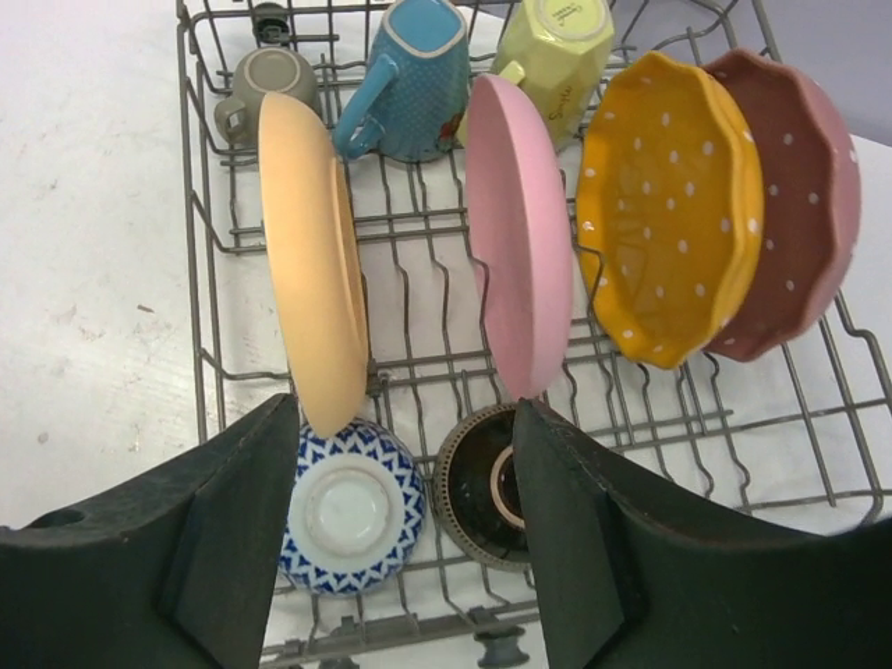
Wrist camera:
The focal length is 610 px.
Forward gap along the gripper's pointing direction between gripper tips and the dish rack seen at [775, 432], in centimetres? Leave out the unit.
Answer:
15.8
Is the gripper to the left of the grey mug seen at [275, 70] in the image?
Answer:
No.
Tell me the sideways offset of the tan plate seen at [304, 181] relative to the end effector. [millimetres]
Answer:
left: 48
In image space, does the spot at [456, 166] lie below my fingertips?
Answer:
No.
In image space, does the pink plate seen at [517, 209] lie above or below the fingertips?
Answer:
Above.
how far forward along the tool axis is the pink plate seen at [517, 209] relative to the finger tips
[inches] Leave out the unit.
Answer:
5.9
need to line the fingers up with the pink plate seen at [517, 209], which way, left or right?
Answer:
right
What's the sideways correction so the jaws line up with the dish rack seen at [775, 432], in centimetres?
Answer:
right: 28.2
